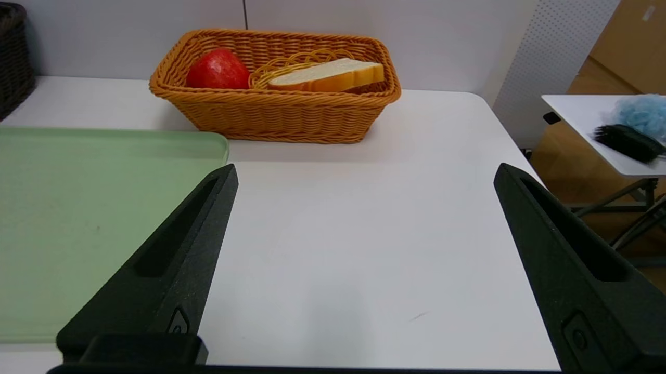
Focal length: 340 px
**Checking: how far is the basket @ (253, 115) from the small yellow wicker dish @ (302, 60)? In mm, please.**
160 millimetres.

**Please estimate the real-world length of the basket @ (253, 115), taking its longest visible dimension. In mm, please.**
282 millimetres.

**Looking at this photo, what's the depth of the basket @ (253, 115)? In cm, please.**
40.6 centimetres.

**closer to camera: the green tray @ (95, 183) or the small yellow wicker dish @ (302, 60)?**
The green tray.

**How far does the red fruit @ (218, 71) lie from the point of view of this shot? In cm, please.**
41.1 centimetres.

